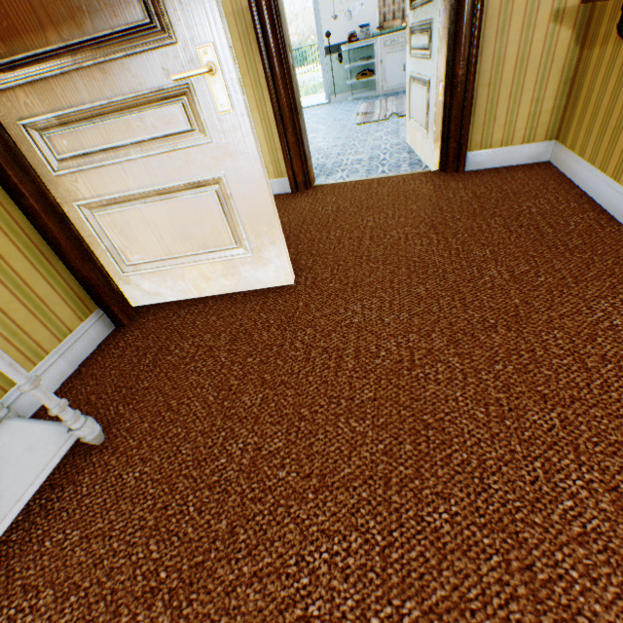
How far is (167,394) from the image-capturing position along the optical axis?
147cm

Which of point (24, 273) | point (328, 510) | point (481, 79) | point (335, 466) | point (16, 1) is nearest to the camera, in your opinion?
point (328, 510)

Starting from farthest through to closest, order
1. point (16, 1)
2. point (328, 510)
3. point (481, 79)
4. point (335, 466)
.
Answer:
point (481, 79)
point (16, 1)
point (335, 466)
point (328, 510)

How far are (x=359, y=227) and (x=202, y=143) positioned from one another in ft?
4.27

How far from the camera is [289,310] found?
1789 millimetres

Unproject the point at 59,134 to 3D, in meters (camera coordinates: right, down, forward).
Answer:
(-1.19, -0.83, 1.47)

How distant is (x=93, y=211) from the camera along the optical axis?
172 cm

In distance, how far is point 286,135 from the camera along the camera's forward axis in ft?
9.71

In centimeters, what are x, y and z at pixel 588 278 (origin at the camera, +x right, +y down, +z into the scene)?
(136, -16, 153)

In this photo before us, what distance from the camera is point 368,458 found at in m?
1.08

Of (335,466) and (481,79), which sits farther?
(481,79)

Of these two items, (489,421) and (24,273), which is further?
(24,273)

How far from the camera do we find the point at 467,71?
239cm

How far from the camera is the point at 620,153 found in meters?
1.83

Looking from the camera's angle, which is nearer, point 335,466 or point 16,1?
point 335,466

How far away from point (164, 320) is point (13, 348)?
0.69 metres

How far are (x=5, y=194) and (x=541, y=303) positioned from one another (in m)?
2.56

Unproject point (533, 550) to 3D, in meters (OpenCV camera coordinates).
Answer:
(0.58, 0.63, 0.82)

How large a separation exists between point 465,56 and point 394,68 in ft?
17.8

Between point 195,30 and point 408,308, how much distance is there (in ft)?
4.92

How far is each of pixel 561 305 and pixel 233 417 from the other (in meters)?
1.56

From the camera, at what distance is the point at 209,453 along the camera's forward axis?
1203mm

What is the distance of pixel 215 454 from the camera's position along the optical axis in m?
1.20
